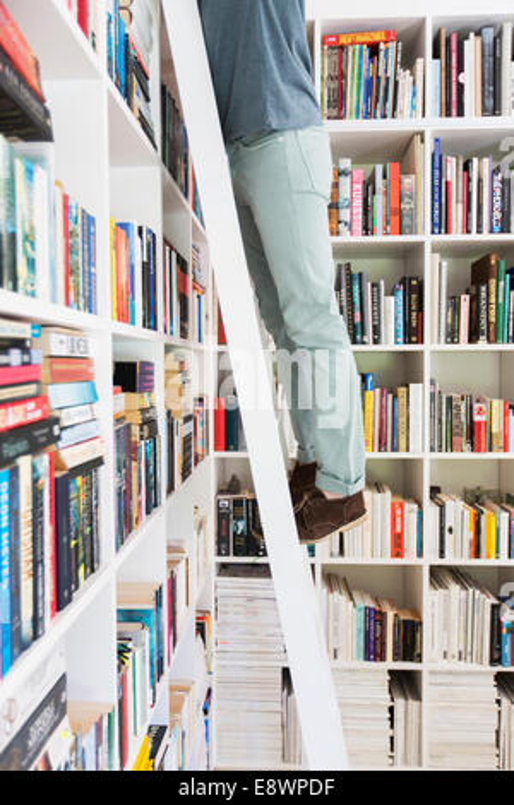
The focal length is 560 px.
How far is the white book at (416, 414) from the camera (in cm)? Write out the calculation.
Edge pixels: (415, 383), (415, 453)
Actual size: about 24.8 cm
Size in pixels = 453 - 383 = 70 px
Depth = focal length * actual size / size in pixels = 560 * 24.8 / 70 = 198.4 cm
